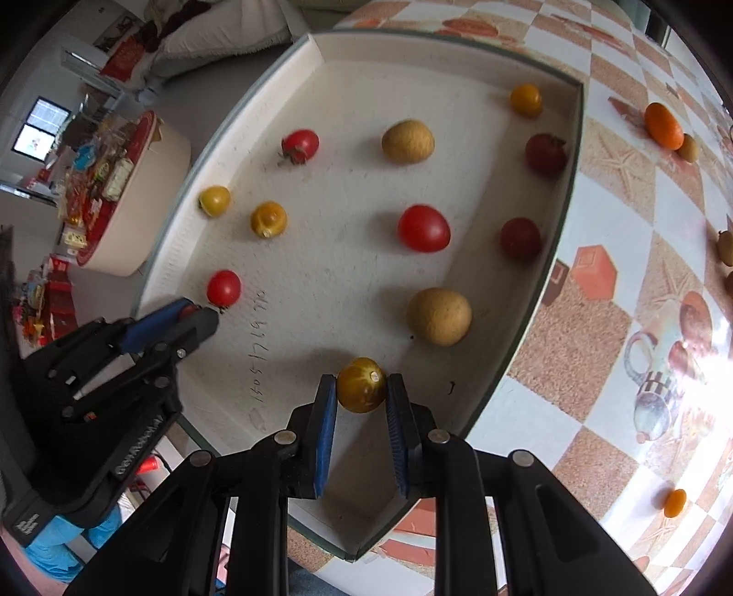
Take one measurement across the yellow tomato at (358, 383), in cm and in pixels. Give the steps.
Physical size: about 2.2 cm
Edges: (345, 366), (376, 406)
Apparent size = sqrt((376 - 345)^2 + (406 - 366)^2) = 51 px
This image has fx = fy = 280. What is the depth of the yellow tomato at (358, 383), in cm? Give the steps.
Distance from the camera = focal length * physical size / apparent size = 280 * 2.2 / 51 = 12.1 cm
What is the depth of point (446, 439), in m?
0.07
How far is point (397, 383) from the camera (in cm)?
11.0
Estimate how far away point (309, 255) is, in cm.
14.9
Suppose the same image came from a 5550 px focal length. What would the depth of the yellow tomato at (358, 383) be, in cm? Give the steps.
Distance from the camera = focal length * physical size / apparent size = 5550 * 2.2 / 51 = 239.4 cm
